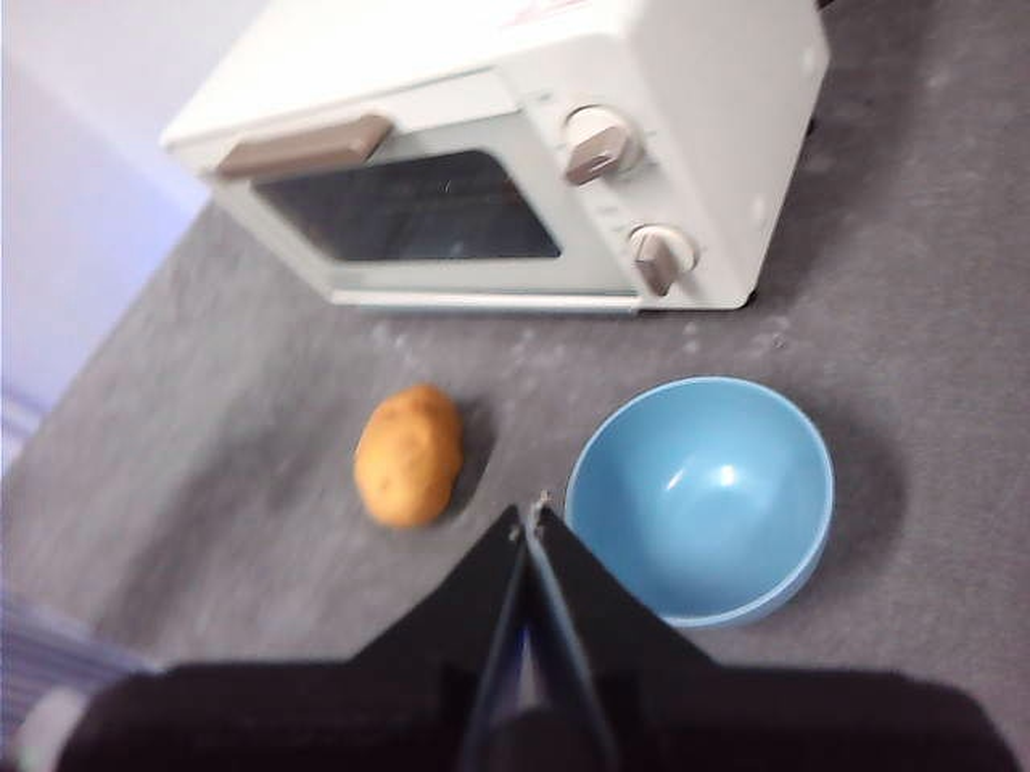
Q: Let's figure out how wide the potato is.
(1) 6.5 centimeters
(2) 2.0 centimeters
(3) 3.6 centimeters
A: 1
